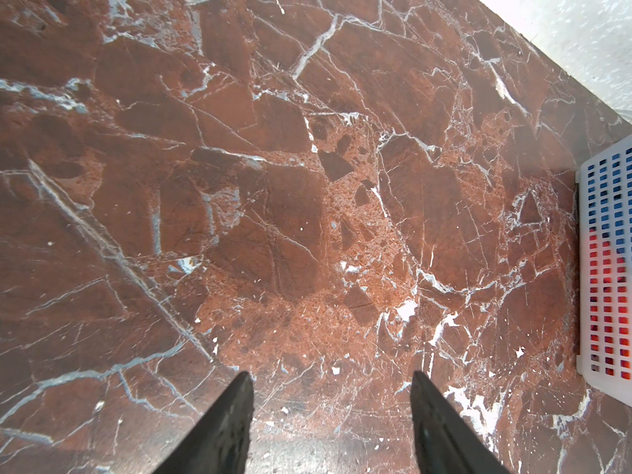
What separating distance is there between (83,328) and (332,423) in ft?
0.532

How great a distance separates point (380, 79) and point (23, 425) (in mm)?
321

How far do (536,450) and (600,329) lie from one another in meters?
0.149

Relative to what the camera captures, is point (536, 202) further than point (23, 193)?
Yes

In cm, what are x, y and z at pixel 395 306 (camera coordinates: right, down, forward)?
(6.8, 5.5, 22.2)

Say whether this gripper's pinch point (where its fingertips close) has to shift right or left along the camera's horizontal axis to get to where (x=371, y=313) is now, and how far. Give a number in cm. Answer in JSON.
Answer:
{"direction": "right", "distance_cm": 4.1}

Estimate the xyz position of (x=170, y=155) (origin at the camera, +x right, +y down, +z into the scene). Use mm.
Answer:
(-92, -48, 174)

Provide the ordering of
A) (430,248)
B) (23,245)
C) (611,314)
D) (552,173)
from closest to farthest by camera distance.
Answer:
(23,245) < (430,248) < (611,314) < (552,173)

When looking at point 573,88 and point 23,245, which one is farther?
point 573,88

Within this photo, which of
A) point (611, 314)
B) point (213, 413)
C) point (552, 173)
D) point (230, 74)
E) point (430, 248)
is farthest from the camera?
point (552, 173)

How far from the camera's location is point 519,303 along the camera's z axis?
0.282 metres

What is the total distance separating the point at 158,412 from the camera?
0.511ft

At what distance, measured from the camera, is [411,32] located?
0.887 ft

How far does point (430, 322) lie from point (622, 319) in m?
0.235

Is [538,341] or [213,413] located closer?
[213,413]

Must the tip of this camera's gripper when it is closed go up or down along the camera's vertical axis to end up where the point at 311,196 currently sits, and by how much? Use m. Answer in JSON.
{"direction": "up", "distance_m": 0.080}

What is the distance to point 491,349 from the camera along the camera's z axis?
25.8 cm

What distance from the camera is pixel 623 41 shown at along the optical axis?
36.3cm

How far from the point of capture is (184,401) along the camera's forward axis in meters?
0.161

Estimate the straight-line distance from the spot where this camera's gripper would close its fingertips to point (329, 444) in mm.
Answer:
127

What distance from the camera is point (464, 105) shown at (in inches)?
11.33

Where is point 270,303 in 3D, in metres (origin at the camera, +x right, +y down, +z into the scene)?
(-0.031, 0.043, 0.185)

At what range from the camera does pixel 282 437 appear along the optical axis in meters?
0.177

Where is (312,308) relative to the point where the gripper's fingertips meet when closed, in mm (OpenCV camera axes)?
(-7, -2, 101)

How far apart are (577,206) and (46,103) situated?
1.829ft

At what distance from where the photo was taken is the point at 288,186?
0.201 m

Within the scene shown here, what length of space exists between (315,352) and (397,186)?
15.0cm
